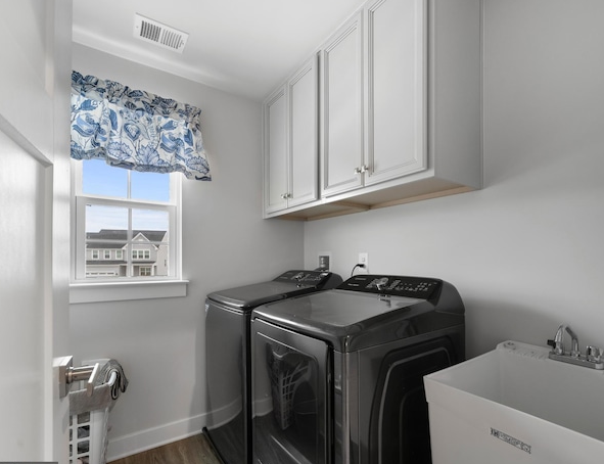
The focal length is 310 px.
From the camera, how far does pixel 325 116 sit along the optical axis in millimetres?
1882

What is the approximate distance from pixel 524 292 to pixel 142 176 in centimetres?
238

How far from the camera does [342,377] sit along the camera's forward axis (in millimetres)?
1060

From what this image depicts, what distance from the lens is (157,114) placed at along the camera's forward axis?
6.93 feet

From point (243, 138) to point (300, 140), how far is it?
647mm

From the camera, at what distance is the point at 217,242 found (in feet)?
7.78

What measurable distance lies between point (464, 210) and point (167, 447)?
7.83 feet

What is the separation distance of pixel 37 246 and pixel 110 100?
70.8 inches

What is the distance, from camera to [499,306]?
1434 mm

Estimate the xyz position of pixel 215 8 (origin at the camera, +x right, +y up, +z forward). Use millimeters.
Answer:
(-458, 1181, 1651)

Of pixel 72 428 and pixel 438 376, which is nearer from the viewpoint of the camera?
pixel 438 376

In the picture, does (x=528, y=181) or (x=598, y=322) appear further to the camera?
(x=528, y=181)

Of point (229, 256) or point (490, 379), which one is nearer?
point (490, 379)

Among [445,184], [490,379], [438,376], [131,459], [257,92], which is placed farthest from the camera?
[257,92]

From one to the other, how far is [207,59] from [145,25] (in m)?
0.40

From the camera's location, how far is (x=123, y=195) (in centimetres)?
212

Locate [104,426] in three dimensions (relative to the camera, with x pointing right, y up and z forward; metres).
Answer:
(-1.05, -1.04, 1.63)

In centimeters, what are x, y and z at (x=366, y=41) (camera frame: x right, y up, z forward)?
(33, 97, 158)

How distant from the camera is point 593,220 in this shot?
1172mm

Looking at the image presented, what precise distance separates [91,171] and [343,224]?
175 cm

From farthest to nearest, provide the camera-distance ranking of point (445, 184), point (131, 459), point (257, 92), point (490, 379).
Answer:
point (257, 92)
point (131, 459)
point (445, 184)
point (490, 379)

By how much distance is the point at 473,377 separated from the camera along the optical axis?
117 cm

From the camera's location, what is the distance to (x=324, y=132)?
6.19ft
